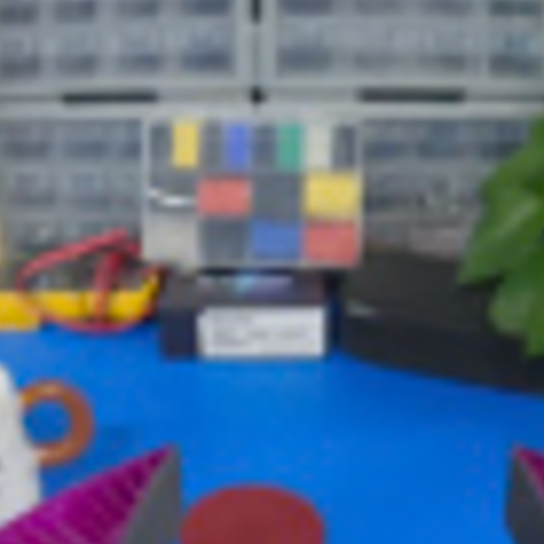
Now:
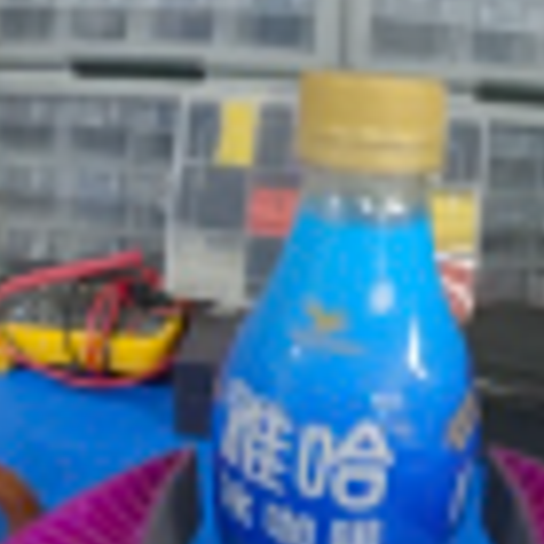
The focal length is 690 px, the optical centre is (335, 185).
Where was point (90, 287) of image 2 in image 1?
[92, 260]
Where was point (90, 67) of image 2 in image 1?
[73, 97]
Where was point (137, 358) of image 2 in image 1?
[130, 307]
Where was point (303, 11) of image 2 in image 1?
[226, 47]
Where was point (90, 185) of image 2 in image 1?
[81, 184]
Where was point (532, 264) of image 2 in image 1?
[412, 218]
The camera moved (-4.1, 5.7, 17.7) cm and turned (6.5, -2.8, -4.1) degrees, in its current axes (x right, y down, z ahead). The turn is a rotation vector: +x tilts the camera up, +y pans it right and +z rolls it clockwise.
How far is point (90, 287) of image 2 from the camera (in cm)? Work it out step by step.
In image 1: (92, 260)
Lens distortion: too large to triangulate
Depth by eye ~ 45.6 cm
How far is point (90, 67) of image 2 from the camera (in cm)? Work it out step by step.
In image 1: (73, 97)
Lens distortion: too large to triangulate
Depth by eye ~ 47.2 cm
